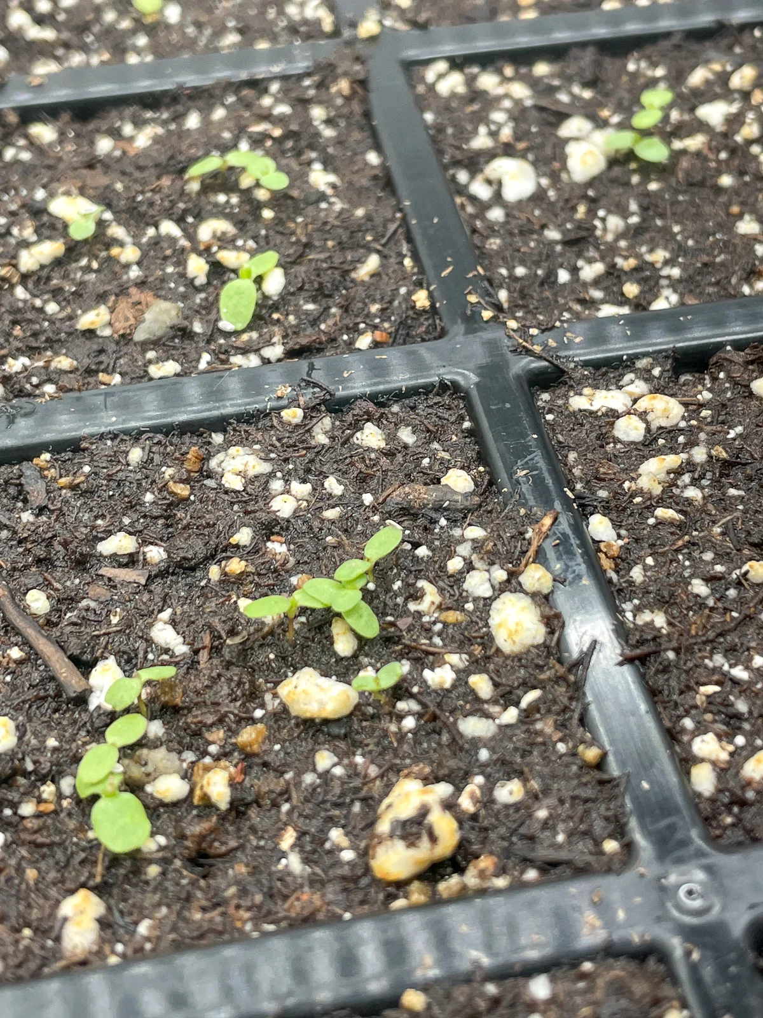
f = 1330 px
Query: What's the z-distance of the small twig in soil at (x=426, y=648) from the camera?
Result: 11.3 centimeters
